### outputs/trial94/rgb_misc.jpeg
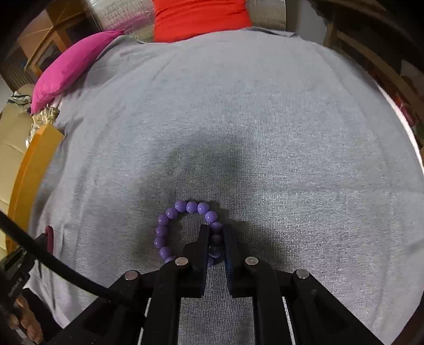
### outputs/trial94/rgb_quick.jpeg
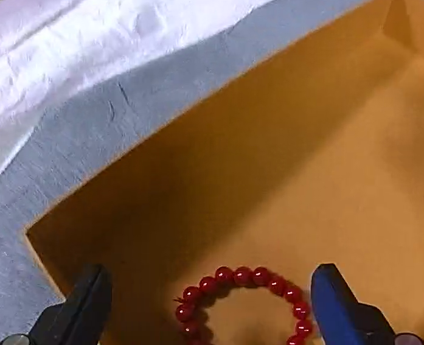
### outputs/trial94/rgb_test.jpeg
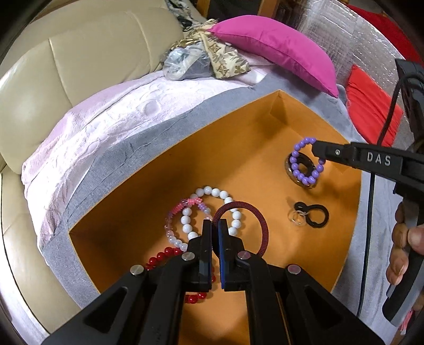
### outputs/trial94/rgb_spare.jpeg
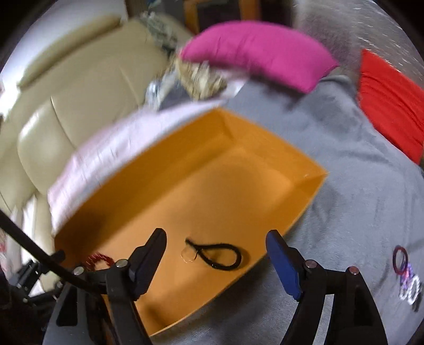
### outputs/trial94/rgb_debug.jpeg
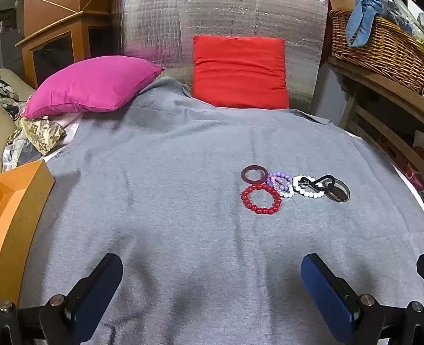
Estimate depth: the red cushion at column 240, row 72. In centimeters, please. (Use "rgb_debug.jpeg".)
Approximately 77.5 centimetres.

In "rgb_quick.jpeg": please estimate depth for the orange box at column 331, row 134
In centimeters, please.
Approximately 23.9 centimetres.

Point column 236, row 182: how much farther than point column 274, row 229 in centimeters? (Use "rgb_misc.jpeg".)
Approximately 2.6 centimetres.

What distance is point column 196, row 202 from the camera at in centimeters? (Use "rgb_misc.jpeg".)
Approximately 13.1 centimetres.

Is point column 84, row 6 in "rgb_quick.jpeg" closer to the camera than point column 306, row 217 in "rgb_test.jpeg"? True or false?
False.

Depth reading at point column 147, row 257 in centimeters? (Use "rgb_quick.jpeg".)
Approximately 18.2 centimetres.

